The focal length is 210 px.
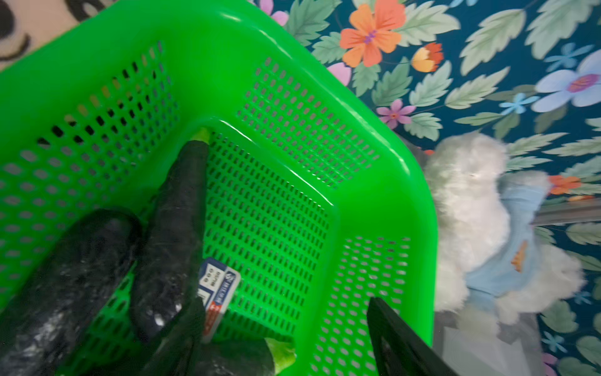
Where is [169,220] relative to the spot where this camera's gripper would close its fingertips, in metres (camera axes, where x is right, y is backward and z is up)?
(-0.084, -0.051, 0.030)

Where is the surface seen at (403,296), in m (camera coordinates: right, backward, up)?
(0.085, -0.158, -0.076)

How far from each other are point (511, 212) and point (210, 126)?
0.380 m

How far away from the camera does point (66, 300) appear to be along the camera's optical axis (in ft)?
0.365

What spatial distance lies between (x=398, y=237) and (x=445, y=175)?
9.6 centimetres

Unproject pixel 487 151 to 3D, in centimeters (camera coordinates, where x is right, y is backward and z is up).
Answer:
(19.6, -20.9, 3.5)

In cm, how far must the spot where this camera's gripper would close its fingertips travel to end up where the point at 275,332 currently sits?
12.1

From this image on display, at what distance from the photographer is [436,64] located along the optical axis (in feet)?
0.925

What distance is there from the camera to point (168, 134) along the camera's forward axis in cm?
18.9

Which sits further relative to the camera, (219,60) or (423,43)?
(423,43)

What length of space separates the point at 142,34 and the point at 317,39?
0.226 m

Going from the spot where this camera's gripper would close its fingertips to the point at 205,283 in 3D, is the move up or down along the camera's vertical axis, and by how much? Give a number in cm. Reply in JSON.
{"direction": "down", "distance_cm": 2.3}

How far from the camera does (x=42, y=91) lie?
0.304 feet

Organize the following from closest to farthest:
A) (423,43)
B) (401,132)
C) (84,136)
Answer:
(84,136)
(423,43)
(401,132)

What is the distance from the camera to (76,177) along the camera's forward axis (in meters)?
0.124

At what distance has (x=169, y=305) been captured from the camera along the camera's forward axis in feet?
0.425

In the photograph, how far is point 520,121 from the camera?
327mm

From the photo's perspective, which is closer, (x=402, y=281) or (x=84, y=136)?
(x=84, y=136)

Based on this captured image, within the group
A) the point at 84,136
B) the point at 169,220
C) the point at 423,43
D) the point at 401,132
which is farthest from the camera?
the point at 401,132

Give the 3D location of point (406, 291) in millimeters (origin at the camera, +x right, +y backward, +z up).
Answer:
(88, -158, -72)

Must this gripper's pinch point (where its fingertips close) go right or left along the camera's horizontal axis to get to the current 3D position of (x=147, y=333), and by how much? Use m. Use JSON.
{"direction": "left", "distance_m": 0.084}

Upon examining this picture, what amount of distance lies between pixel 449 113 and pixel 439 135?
49 millimetres

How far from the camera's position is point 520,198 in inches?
11.06

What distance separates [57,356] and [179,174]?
0.112 metres

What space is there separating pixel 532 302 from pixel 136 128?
1.688 ft

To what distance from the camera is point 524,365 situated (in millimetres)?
370
